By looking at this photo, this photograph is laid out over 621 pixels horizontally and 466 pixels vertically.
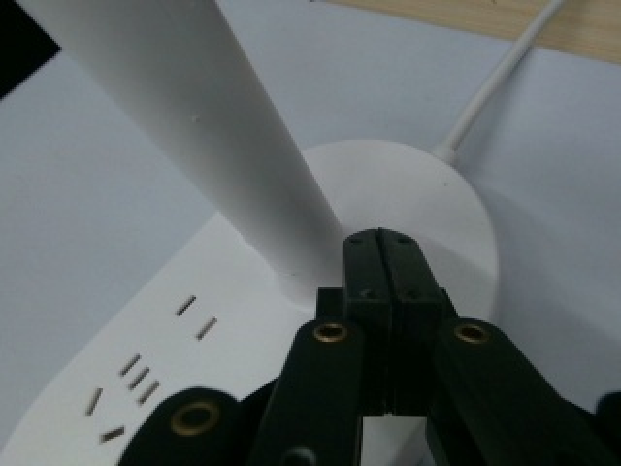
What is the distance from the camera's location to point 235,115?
7.2cm

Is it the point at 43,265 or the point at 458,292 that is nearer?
the point at 458,292

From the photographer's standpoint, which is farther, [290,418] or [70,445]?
[70,445]

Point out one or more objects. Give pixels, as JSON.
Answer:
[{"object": "white cord", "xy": [499, 80]}]

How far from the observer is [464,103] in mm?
178

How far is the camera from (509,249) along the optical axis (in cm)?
13.9

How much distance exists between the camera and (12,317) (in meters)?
0.214

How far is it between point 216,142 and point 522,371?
5.9 cm

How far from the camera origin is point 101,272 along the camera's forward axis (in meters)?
0.207

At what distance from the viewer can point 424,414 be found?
0.251ft

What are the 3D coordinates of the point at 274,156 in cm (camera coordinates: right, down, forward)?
(-0.7, -1.5, 8.2)

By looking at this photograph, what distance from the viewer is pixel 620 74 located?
15.8 centimetres

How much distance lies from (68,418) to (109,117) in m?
0.208

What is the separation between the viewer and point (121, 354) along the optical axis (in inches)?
5.40

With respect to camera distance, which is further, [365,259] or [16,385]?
[16,385]

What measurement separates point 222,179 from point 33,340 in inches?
6.84

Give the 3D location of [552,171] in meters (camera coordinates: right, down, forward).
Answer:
(0.087, -0.022, 0.148)
